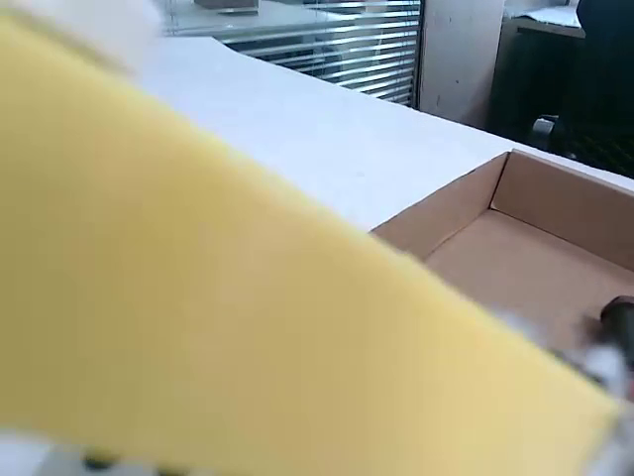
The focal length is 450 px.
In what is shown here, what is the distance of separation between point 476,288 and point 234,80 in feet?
1.306

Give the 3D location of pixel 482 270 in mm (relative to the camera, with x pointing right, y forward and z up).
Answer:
(84, 240, -17)

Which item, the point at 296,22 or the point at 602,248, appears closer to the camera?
the point at 602,248

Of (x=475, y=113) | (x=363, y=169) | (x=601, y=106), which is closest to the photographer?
(x=363, y=169)

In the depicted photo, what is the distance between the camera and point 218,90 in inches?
18.86

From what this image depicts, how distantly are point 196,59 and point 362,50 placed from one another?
1.345 ft

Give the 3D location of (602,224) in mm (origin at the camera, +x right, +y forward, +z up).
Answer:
(152, 247, 8)

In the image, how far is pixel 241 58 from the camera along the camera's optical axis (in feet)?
1.979

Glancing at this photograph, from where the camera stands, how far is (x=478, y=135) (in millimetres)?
420

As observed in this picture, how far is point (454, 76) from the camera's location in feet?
3.459

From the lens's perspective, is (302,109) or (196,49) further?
(196,49)

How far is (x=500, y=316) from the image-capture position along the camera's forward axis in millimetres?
212

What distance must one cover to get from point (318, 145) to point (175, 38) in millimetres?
437

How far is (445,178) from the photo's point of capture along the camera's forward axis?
341 millimetres

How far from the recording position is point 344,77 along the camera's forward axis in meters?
0.880

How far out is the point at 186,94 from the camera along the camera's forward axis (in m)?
0.462

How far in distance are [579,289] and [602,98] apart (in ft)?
1.673

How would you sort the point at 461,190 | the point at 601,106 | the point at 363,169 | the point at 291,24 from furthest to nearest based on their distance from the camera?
the point at 291,24
the point at 601,106
the point at 363,169
the point at 461,190

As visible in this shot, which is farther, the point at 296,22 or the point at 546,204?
the point at 296,22

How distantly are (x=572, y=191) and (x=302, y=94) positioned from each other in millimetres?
318

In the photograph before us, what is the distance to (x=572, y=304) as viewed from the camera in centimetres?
22.3

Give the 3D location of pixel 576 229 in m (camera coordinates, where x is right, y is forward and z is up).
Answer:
(0.143, 0.257, 0.005)

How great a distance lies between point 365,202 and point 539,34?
1.166 metres
